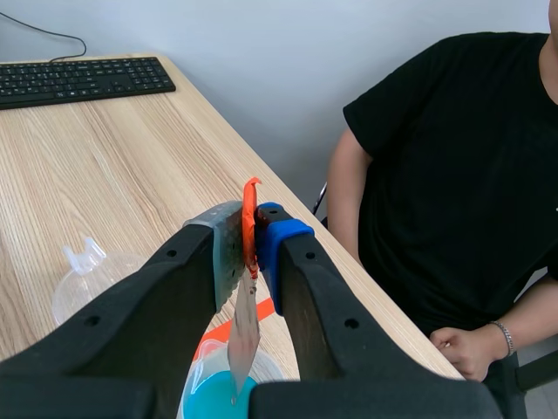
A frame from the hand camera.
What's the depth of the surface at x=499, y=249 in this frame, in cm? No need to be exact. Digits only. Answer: 58
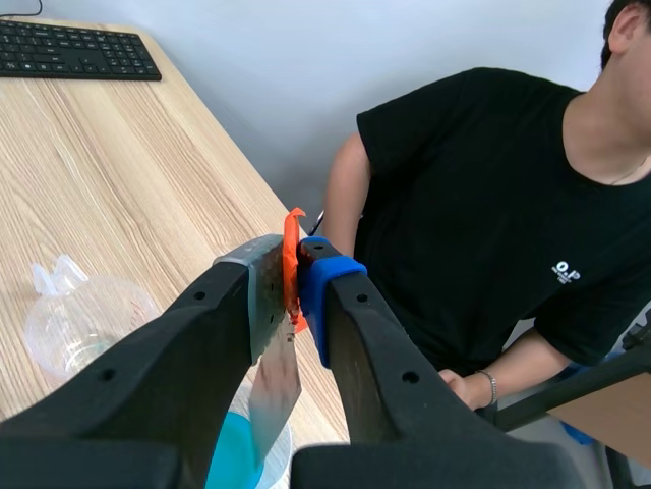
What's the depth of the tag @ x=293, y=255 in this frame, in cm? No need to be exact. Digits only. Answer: 12
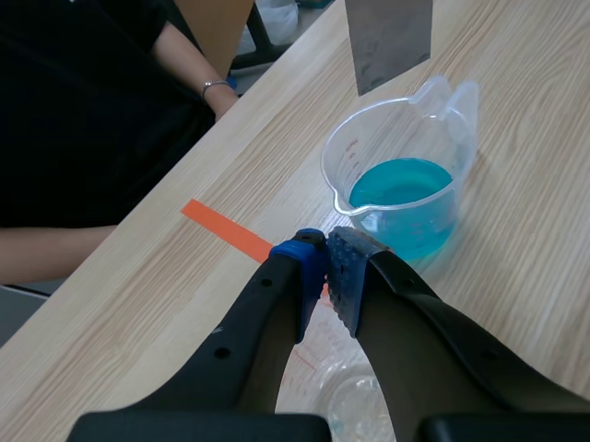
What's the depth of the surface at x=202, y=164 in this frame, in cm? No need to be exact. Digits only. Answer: 42
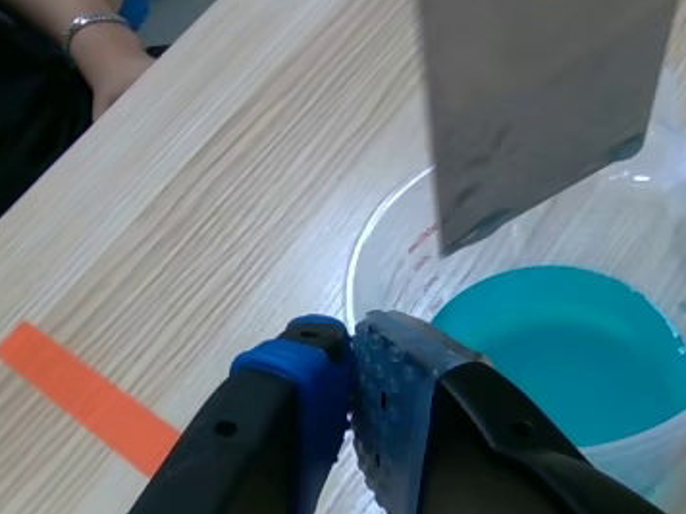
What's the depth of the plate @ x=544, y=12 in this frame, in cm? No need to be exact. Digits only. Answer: 11
